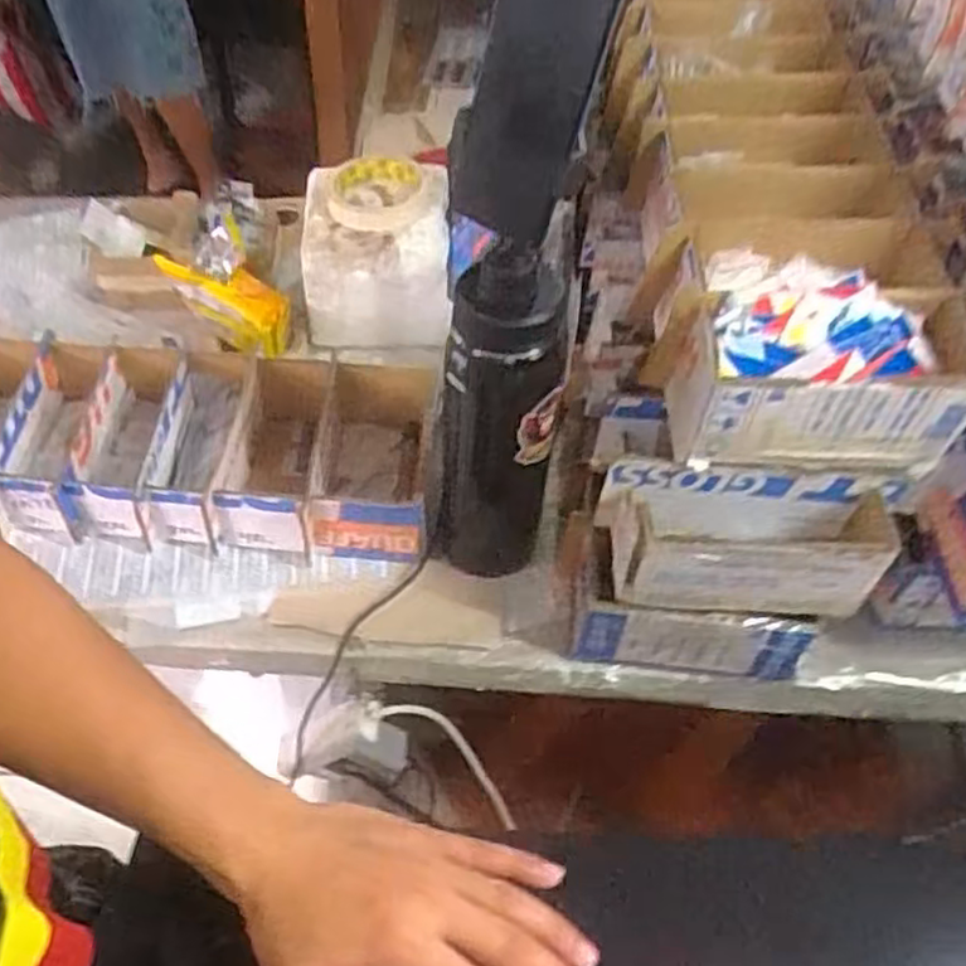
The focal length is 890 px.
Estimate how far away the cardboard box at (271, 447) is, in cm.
75.2
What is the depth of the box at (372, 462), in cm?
74.3
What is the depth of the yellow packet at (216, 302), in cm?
84.6
